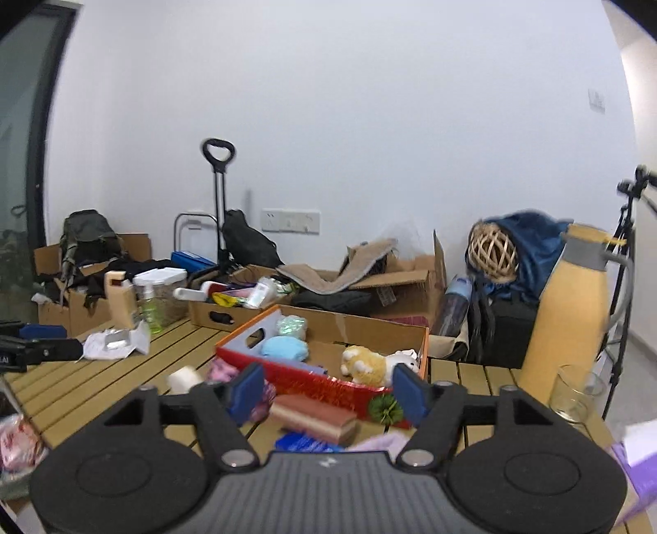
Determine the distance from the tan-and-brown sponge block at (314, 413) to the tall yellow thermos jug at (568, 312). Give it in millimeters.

399mm

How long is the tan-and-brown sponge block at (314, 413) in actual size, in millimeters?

110mm

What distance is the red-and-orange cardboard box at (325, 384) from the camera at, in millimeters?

402mm

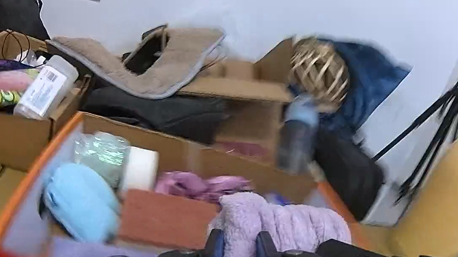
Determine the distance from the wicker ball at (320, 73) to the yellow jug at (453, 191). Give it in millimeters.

514mm

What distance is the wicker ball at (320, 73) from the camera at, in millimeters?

819mm

